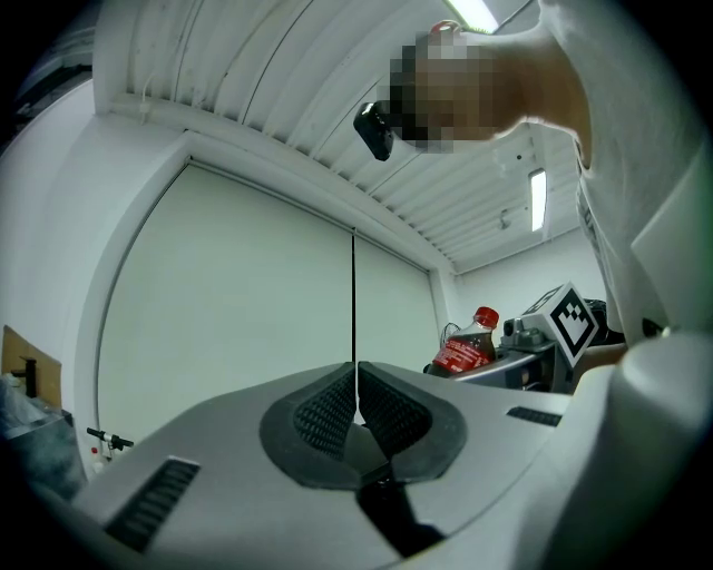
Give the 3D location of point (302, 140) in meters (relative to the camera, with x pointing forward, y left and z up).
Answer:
(1.146, 0.475, 1.232)

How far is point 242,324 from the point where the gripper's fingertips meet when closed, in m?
1.08

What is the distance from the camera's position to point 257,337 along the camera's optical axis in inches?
36.98

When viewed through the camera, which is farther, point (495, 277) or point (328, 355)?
point (495, 277)

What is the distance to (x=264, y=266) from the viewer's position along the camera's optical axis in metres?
1.09

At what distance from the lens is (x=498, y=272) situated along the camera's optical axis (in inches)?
103.30

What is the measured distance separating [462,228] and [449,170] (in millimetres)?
1074

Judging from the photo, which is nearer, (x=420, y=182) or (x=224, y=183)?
(x=224, y=183)

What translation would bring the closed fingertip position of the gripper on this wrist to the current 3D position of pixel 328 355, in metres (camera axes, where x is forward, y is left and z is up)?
(1.108, 0.236, -0.494)

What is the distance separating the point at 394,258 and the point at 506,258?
2.34 meters

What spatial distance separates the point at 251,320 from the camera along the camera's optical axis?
3.095 ft

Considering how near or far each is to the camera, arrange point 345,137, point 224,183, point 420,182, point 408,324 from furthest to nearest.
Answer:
point 408,324
point 420,182
point 345,137
point 224,183

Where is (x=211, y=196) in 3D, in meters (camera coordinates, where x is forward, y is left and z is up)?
(0.913, 1.071, 0.642)

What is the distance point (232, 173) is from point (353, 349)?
70.41 inches

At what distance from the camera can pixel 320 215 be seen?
1.52 m

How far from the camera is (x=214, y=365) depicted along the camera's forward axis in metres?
0.72

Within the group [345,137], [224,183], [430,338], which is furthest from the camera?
[430,338]

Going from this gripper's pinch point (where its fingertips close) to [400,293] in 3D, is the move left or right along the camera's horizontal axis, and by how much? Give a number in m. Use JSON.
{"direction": "right", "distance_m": 0.521}

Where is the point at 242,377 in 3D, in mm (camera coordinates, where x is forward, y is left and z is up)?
(804, 683, -556)

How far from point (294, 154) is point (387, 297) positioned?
1686 millimetres

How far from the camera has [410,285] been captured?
2.28 meters

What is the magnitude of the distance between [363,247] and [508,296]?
2746 millimetres

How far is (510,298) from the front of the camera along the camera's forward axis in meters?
2.37

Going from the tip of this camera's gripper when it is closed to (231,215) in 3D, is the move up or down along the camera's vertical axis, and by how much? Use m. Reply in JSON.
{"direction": "up", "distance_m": 0.552}

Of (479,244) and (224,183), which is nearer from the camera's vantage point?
(224,183)

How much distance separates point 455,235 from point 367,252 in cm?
157.1

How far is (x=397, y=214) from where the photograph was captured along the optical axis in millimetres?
2019
